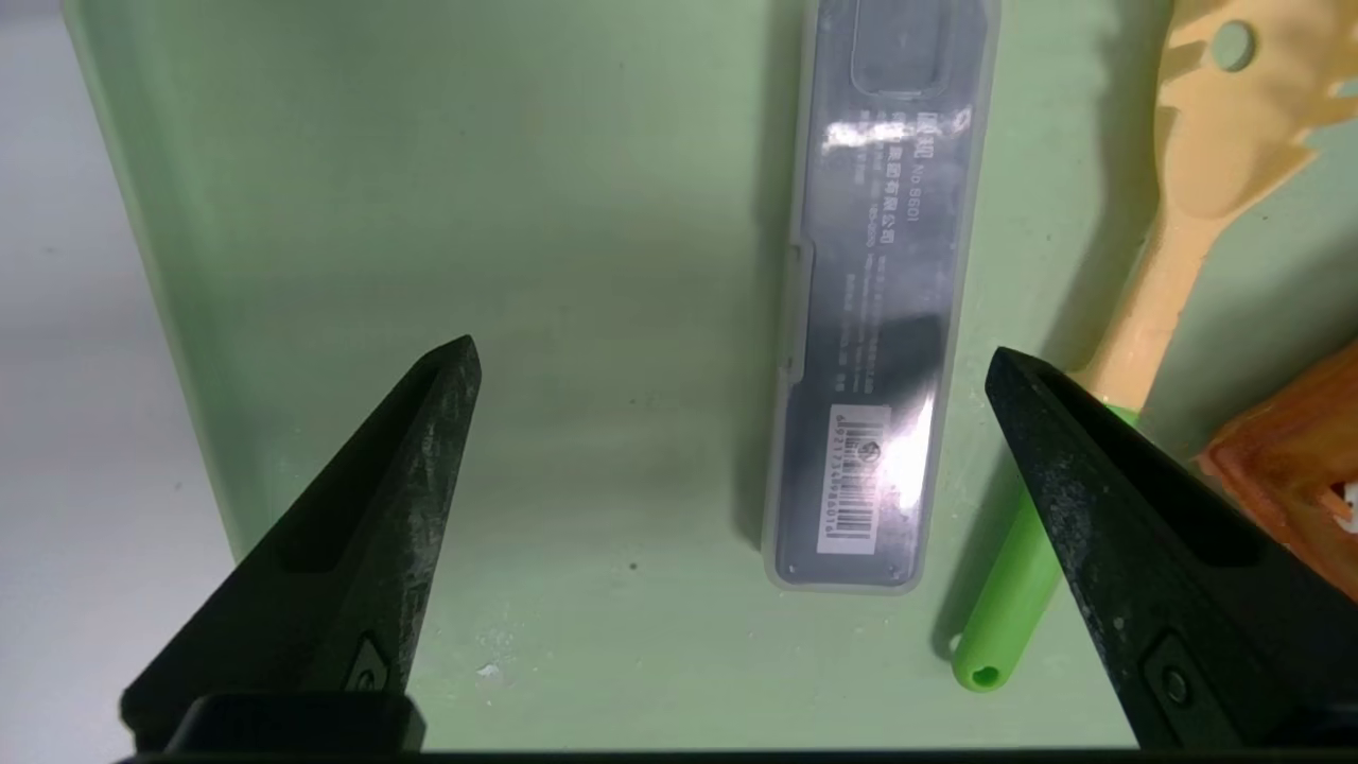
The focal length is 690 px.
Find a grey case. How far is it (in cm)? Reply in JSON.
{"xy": [881, 317], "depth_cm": 14.0}
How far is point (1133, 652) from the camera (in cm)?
8.2
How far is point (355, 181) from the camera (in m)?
0.147
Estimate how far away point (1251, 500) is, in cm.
14.3
